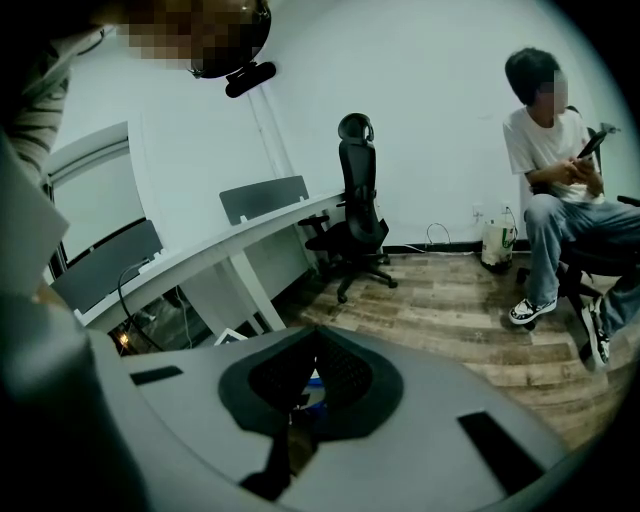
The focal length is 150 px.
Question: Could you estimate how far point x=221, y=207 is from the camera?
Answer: 0.95 meters.

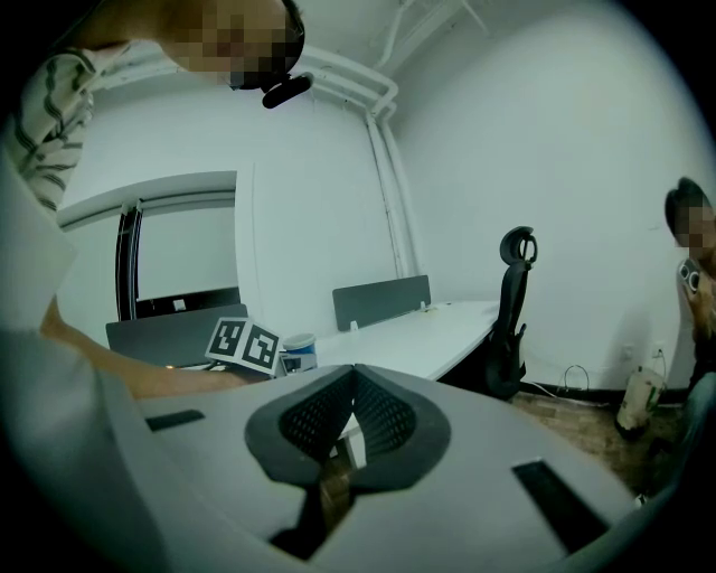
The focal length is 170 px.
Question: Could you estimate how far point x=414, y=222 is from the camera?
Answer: 1.37 meters.

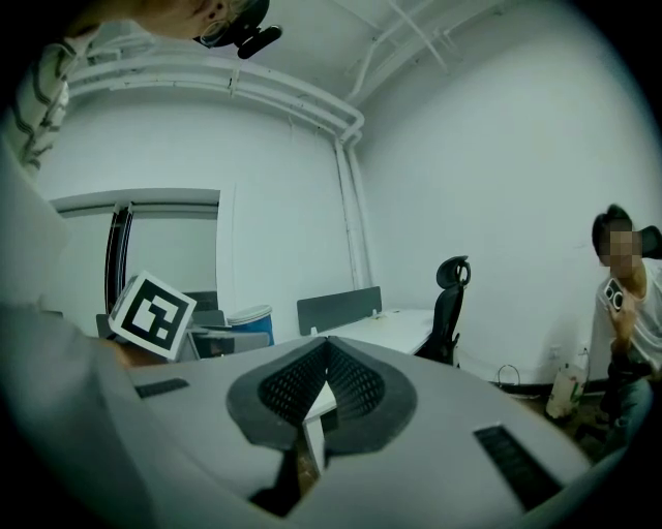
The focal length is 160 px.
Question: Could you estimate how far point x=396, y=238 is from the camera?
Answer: 1.42 meters.

